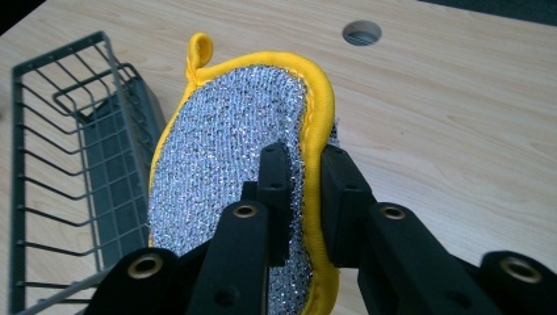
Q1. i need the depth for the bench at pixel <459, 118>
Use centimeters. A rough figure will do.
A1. 29cm.

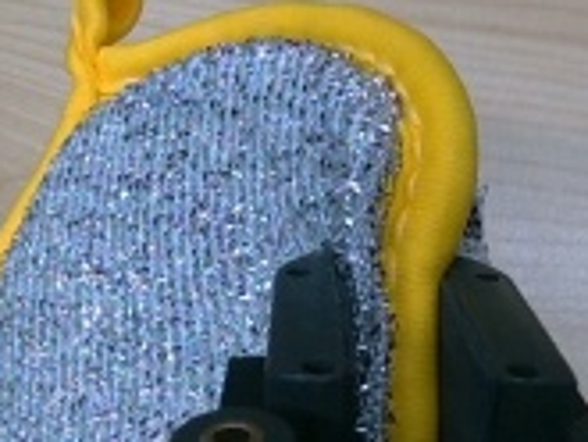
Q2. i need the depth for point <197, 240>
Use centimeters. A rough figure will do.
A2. 11cm.

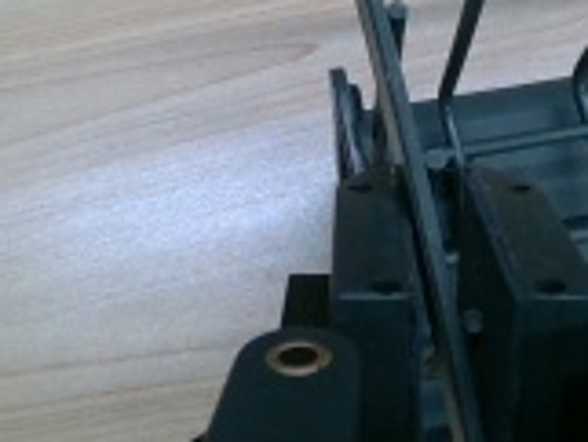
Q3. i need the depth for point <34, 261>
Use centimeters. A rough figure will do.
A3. 20cm.

